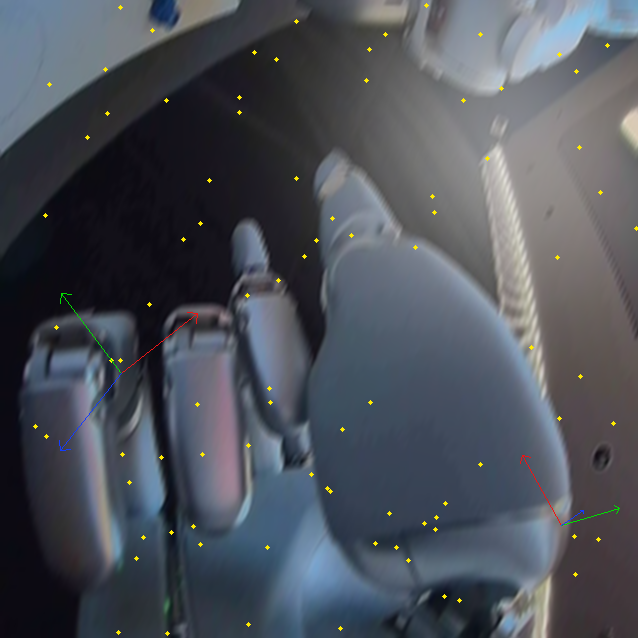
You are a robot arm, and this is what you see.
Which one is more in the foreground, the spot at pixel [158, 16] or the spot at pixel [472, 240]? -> spot at pixel [158, 16]
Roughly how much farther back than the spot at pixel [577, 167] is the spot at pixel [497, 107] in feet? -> 1.6
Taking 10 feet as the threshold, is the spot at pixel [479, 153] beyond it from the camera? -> no
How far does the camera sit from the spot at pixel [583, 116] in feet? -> 4.9
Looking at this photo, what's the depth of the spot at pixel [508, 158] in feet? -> 6.5
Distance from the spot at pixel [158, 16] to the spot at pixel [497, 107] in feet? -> 8.7
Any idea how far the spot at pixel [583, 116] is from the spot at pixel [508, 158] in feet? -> 2.3
